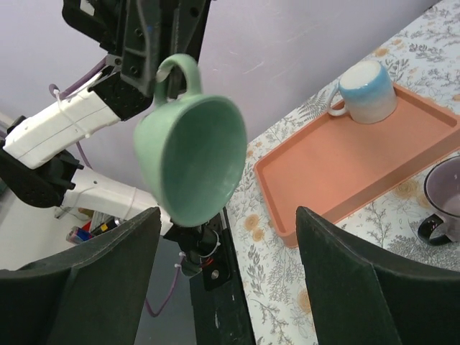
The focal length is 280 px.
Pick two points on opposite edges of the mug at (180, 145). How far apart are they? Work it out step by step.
Physical size ≈ 7.7 cm
Opposite edges: (143, 179), (230, 100)
Size in pixels = √((230 - 143)² + (179 - 100)²) = 118 px
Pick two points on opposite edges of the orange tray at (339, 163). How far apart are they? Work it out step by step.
Physical size ≈ 34.1 cm
Opposite edges: (267, 206), (434, 104)
Size in pixels = √((434 - 267)² + (206 - 104)²) = 196 px
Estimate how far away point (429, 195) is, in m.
0.345
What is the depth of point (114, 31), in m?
0.300
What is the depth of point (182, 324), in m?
0.584
